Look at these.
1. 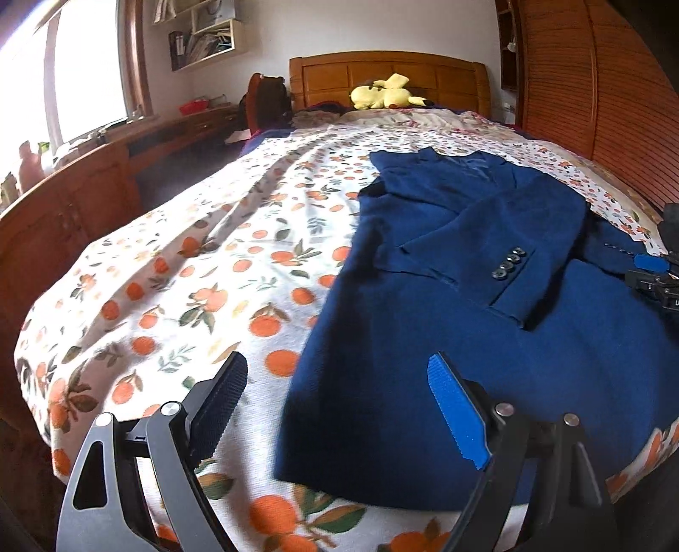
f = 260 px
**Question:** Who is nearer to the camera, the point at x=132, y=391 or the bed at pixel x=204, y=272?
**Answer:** The point at x=132, y=391

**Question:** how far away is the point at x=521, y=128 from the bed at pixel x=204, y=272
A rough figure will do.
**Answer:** 1957 mm

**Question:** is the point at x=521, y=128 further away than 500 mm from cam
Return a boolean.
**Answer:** True

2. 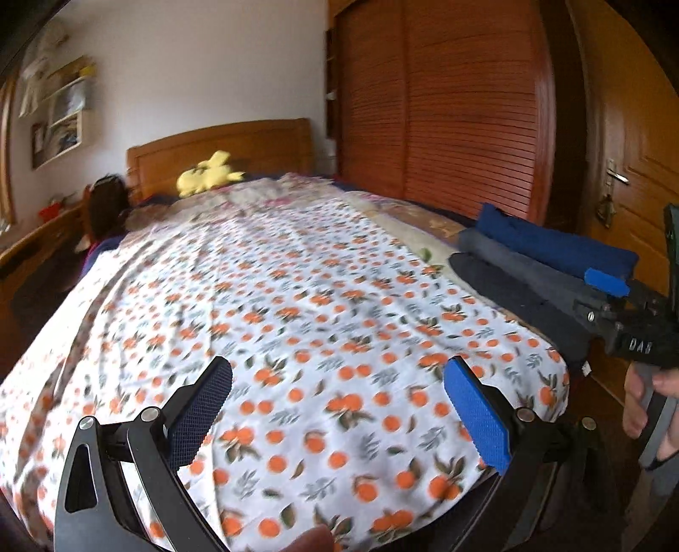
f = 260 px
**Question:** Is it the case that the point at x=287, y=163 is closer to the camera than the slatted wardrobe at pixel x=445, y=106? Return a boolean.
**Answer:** False

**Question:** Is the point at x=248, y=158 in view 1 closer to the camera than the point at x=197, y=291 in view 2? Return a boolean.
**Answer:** False

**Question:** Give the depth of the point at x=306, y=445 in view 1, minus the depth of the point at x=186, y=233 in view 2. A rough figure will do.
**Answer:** -854 mm

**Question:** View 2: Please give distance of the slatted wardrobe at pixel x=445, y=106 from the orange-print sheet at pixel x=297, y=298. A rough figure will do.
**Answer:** 932 mm

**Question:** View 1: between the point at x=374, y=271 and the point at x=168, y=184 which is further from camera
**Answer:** The point at x=168, y=184

